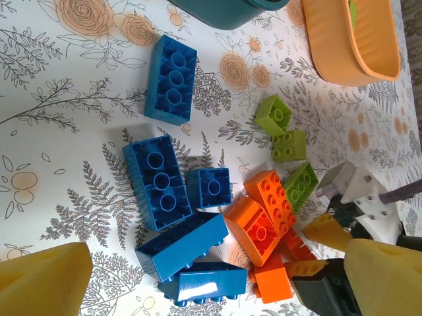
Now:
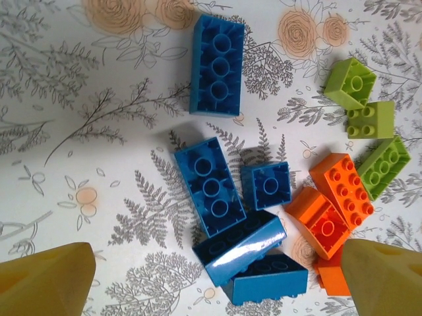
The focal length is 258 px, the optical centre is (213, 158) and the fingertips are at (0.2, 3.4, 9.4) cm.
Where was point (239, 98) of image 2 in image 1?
[190, 107]
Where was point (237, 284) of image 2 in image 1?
[182, 279]
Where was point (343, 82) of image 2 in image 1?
[269, 111]
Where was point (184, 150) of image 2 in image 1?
[139, 141]
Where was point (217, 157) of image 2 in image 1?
[168, 153]
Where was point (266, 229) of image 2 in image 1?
[210, 226]
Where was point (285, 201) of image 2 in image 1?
[226, 203]
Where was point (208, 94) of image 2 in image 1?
[165, 97]
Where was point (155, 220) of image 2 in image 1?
[99, 216]
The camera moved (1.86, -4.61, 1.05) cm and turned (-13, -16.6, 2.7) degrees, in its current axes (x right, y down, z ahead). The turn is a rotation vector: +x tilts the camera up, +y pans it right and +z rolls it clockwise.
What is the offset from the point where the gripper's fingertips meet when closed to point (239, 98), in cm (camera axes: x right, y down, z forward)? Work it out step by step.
Match in image 1: (190, 107)
Lens distortion: small
Corrected for the turn = (190, 107) rotated by (13, 16.6, -2.7) degrees = (263, 40)
Disparity in y = 40 − 98 = -58 px
Pixels from centre = 40 − 158 = -118 px
Depth = (focal length × move down − pixels from centre × move ahead) ÷ disparity = (258 × (-4.61) − (-118) × 1.05) ÷ (-58) = (-1189.38 − (-123.9)) ÷ (-58) = -1065.48 ÷ (-58) = 18.4 cm
Right of the camera = (x − centre x) × depth ÷ focal length = (239 − 213) × 18.4 ÷ 258 = 1.9 cm
Down from the camera = (y − centre y) × depth ÷ focal length = (98 − 158) × 18.4 ÷ 258 = -4.3 cm
From the fingertips = (right, down, depth) − fingertips = (1.9, -4.3, 18.4) − (0.2, 3.4, 9.4) = (1.7, -7.7, 9.0) cm
If I closed now, would that point be between the fingertips? no
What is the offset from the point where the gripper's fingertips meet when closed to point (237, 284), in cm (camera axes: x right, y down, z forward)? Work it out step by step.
Match in image 1: (182, 279)
Lens distortion: small
Corrected for the turn = (182, 279) rotated by (13, 16.6, -2.7) degrees = (261, 213)
Disparity in y = 213 − 284 = -71 px
Pixels from centre = 213 − 158 = 55 px
Depth = (focal length × move down − pixels from centre × move ahead) ÷ disparity = (258 × (-4.61) − 55 × 1.05) ÷ (-71) = (-1189.38 − 57.75) ÷ (-71) = -1247.13 ÷ (-71) = 17.6 cm
Right of the camera = (x − centre x) × depth ÷ focal length = (237 − 213) × 17.6 ÷ 258 = 1.6 cm
Down from the camera = (y − centre y) × depth ÷ focal length = (284 − 158) × 17.6 ÷ 258 = 8.6 cm
From the fingertips = (right, down, depth) − fingertips = (1.6, 8.6, 17.6) − (0.2, 3.4, 9.4) = (1.4, 5.2, 8.2) cm
If I closed now, would that point be between the fingertips? no
